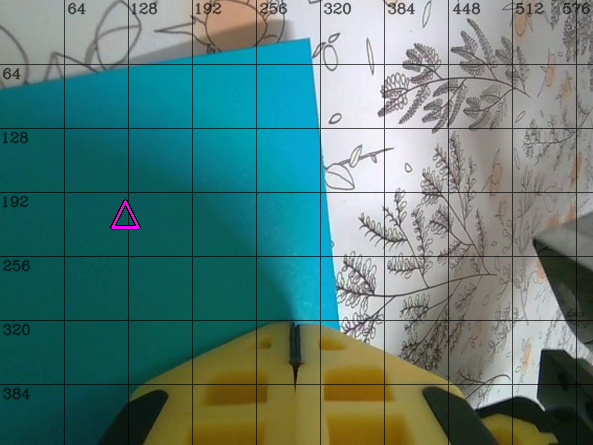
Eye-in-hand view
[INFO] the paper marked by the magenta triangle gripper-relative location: 2.7cm left, 4.1cm up, 1.4cm back
